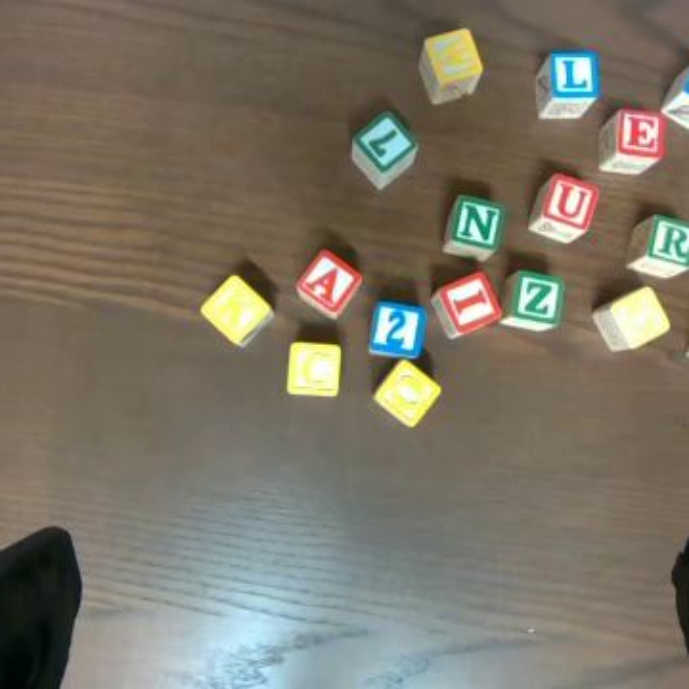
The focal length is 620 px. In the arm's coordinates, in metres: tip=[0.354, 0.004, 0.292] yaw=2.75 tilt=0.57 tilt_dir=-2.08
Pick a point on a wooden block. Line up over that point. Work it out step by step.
Wooden block: pixel (450, 64)
Spot straight below the gripper: (331, 451)
Error right in the image ≈ 0.069 m
Error up in the image ≈ 0.242 m
Image right, in the arm's axes = (cos(yaw), sin(yaw)) = (cos(2.75), sin(2.75)) = (-0.924, 0.382)
Image up, in the arm's axes = (-sin(yaw), cos(yaw)) = (-0.382, -0.924)
Move = error right × image right + error up × image up = 0.069 × (-0.924, 0.382) + 0.242 × (-0.382, -0.924) = (-0.156, -0.197) m
Target = tip + move = (0.354, 0.004) + (-0.156, -0.197) = (0.198, -0.193) m
Distance to move = √((-0.156)² + (-0.197)²) = 0.251 m
Lined up already (within 0.02 m)? 0.251 ≥ 0.02, so no
